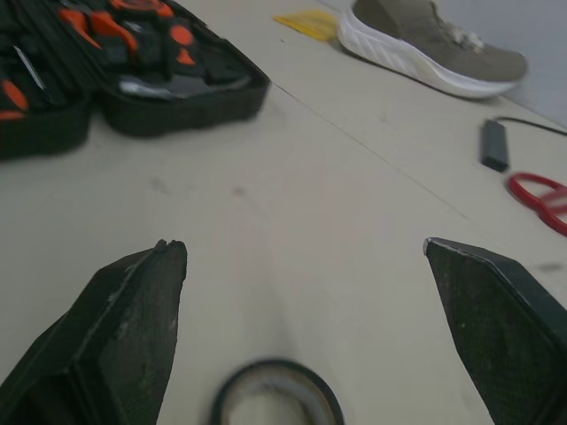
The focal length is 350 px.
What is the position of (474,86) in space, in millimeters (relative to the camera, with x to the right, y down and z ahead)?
(284, -184, 514)

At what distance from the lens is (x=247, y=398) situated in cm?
15.1

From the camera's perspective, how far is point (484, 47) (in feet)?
1.720

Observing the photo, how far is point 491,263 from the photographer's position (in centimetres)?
7.3

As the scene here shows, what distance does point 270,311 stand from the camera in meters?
0.184

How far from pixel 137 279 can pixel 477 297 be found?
0.235 feet

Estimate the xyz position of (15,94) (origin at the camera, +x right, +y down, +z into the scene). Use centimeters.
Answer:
(-17.8, -7.8, 23.3)

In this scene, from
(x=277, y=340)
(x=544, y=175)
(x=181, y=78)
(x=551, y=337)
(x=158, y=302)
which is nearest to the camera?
(x=551, y=337)

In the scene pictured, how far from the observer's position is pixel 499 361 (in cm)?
6.8

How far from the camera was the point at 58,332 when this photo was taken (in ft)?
0.185

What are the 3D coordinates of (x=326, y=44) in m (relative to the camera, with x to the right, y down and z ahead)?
(0.069, -0.262, 0.550)

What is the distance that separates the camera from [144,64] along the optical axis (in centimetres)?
30.2

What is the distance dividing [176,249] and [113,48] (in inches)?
11.04

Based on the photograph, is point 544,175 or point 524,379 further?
point 544,175

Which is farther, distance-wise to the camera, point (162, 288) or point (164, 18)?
point (164, 18)

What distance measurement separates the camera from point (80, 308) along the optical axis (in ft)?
0.198

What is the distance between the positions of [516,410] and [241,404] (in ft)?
0.378

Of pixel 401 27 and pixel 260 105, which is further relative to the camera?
pixel 401 27

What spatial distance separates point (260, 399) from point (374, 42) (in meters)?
0.511

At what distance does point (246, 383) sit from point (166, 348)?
3.37 inches

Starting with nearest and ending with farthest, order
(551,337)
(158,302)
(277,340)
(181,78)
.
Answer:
(551,337) < (158,302) < (277,340) < (181,78)

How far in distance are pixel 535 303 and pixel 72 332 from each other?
7.9 centimetres

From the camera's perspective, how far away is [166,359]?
0.081 metres
